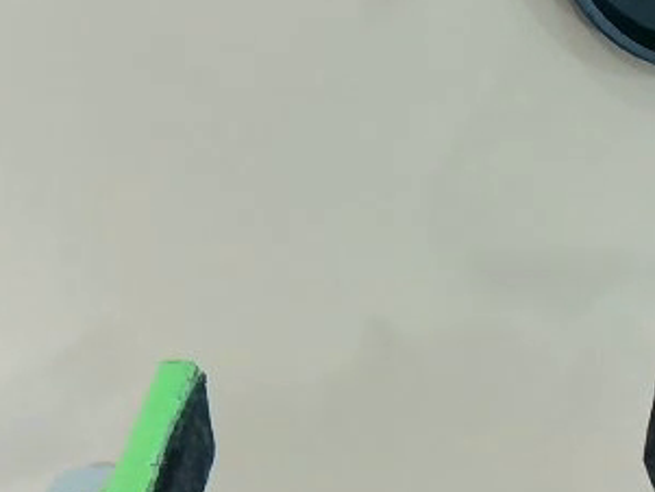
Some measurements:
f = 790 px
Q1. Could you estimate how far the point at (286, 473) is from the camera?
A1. 334 millimeters.

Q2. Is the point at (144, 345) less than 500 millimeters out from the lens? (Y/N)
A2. Y.

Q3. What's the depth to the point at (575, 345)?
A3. 328 millimeters.

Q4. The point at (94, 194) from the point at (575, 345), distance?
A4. 208 millimeters.

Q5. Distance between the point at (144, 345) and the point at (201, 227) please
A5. 55 millimeters.

